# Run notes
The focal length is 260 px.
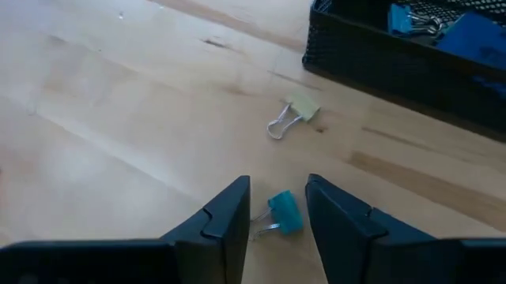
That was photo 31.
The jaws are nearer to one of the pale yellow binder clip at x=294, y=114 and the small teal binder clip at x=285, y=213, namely the small teal binder clip.
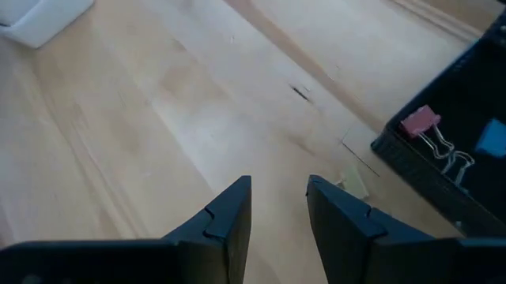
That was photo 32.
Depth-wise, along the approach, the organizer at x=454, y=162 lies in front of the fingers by 1.1 cm.
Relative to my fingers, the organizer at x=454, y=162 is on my right.
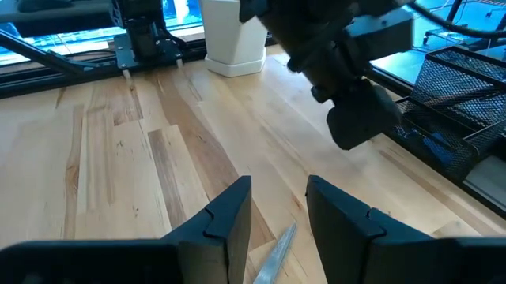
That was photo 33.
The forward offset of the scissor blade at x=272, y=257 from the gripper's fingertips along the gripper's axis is 8.4 cm.
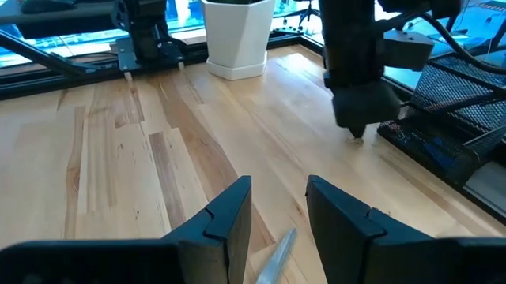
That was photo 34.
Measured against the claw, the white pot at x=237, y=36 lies left.
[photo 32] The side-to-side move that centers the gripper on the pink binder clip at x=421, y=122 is 6.7 cm to the right.
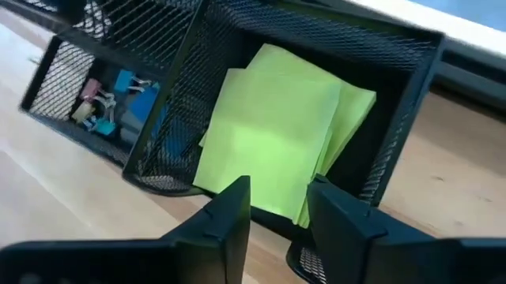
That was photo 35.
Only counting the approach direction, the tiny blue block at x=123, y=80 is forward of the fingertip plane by 9.0 cm.
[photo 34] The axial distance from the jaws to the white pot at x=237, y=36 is 39.3 cm.
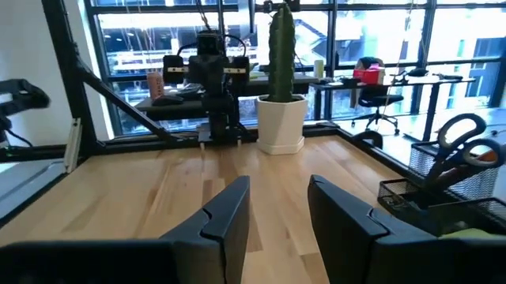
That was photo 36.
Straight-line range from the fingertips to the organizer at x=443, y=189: 39.3 cm.
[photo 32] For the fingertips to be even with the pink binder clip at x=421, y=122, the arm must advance 2.1 cm.
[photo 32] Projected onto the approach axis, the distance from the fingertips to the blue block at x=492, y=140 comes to 1.3 cm.
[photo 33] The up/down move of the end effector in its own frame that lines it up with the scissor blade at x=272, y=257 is 12.1 cm down.
